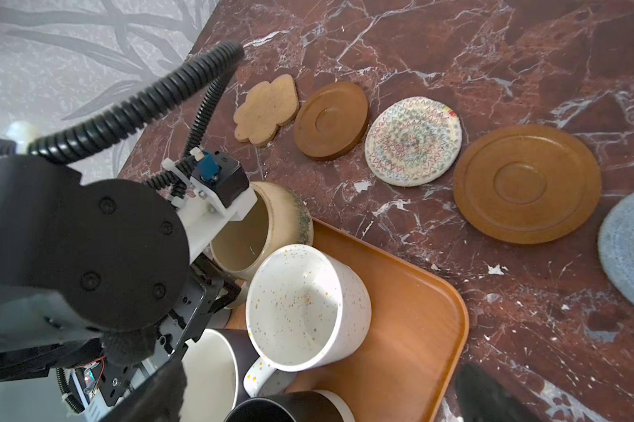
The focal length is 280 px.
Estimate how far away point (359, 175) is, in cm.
34.4
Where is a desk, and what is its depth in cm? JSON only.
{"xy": [532, 48], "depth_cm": 29.5}
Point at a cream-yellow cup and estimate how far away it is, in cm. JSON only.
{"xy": [272, 217], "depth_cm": 25.7}
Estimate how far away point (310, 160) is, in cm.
38.7
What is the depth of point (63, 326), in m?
0.10
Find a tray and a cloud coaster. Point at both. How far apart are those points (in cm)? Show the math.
Tray: at (424, 329), depth ~ 25.8 cm
Cloud coaster: at (266, 109), depth ~ 45.0 cm
Gap in the image plane ~ 31.2 cm
Depth gap = 45.0 - 25.8 = 19.2 cm
Straight-line distance = sqrt(gap in the image plane**2 + depth gap**2) = sqrt(31.2**2 + 19.2**2) = 36.6 cm
